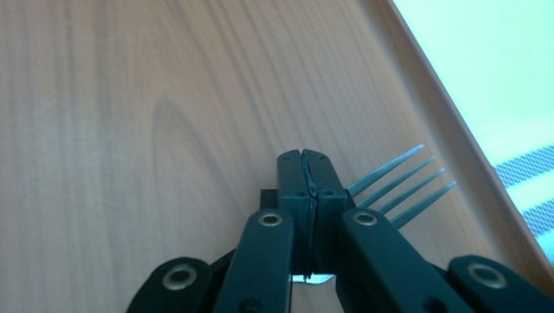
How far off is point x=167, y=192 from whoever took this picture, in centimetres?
10.8cm
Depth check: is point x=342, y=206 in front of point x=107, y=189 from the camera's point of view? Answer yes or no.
Yes
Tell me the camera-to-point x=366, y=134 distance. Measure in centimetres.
12.6cm
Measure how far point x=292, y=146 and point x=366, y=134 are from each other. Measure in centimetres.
3.4cm
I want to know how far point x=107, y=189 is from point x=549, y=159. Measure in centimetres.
20.0cm
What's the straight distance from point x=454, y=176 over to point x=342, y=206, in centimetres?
7.7cm
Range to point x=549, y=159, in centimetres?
13.8cm
